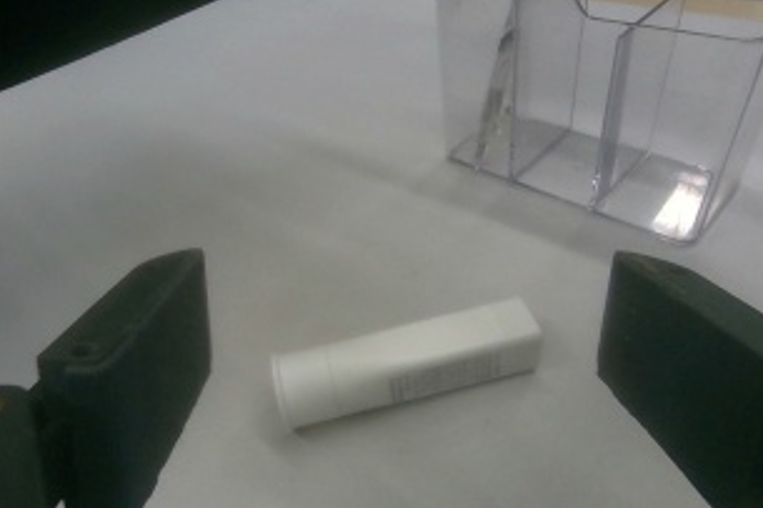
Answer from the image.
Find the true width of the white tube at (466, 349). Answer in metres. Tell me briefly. The physical width of the white tube at (466, 349) comes out to 0.023 m.
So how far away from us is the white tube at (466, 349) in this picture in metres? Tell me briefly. The white tube at (466, 349) is at a depth of 0.176 m.
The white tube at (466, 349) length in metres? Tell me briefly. Along its longest axis, the white tube at (466, 349) measures 0.087 m.
